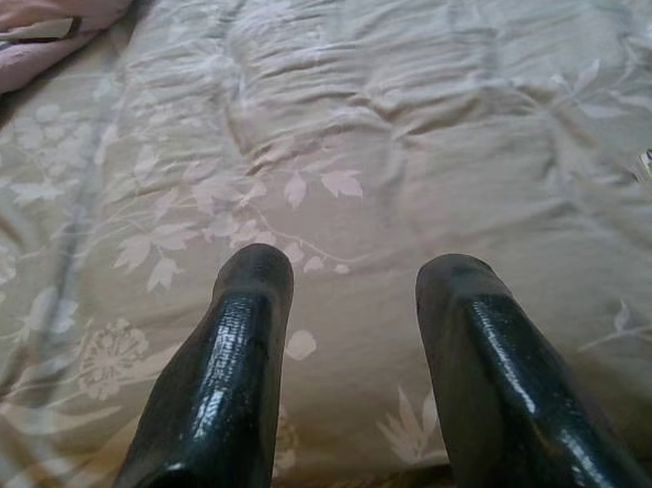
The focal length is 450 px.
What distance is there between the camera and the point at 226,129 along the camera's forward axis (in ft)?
1.46

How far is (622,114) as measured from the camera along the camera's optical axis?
0.38 meters

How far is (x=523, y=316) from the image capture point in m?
0.07

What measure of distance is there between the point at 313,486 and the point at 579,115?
0.38 meters

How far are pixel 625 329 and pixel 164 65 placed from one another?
52.5cm

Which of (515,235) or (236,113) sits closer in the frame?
(515,235)

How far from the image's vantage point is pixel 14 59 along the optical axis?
0.50 metres

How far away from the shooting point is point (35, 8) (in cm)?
51.2

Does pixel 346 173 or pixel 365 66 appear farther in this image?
pixel 365 66

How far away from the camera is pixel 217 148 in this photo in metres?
0.43

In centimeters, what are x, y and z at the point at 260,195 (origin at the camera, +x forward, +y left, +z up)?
(39.2, 6.0, 4.3)

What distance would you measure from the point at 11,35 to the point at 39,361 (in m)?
0.40

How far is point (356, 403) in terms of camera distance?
298mm

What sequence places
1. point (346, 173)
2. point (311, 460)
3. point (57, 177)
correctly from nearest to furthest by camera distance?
1. point (311, 460)
2. point (346, 173)
3. point (57, 177)

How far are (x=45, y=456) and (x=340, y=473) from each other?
0.21 meters

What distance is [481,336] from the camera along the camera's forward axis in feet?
0.22

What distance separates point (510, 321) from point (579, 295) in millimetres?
280

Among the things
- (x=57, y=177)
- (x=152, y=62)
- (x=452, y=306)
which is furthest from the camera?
(x=152, y=62)

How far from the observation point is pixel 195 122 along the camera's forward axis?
1.496 feet

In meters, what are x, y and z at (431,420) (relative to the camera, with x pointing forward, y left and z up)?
(0.295, -0.071, -0.120)

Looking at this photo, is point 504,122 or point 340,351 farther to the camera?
point 504,122

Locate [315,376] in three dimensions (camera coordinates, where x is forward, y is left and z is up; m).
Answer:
(0.303, 0.008, -0.093)

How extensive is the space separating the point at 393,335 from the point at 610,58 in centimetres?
34.2
